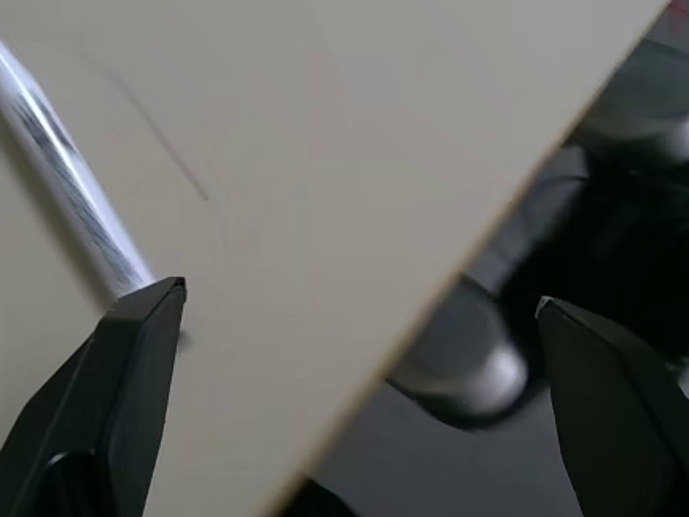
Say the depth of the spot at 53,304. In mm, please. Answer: The camera is 197 millimeters from the spot at 53,304.
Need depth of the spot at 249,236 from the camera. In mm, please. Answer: Close to 225 millimeters.
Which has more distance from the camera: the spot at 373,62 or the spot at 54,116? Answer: It would be the spot at 373,62.
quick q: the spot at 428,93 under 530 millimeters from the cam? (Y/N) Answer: Y
